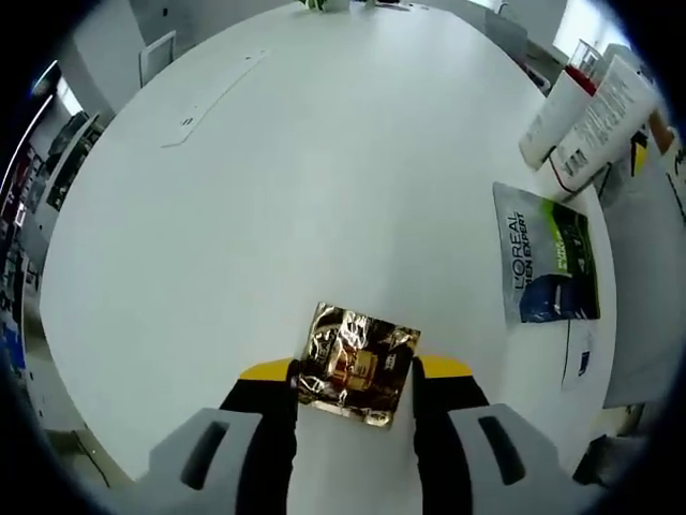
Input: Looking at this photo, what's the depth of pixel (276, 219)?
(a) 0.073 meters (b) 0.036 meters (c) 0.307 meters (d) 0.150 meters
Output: d
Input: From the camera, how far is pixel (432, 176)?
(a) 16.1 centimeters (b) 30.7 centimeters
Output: a
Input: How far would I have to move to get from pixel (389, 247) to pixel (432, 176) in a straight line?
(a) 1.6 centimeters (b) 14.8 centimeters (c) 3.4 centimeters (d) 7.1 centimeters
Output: d
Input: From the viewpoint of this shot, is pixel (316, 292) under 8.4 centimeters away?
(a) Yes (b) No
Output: b
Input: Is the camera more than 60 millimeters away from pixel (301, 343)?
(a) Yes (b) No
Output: a
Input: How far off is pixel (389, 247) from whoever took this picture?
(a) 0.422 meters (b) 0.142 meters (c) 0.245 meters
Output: b
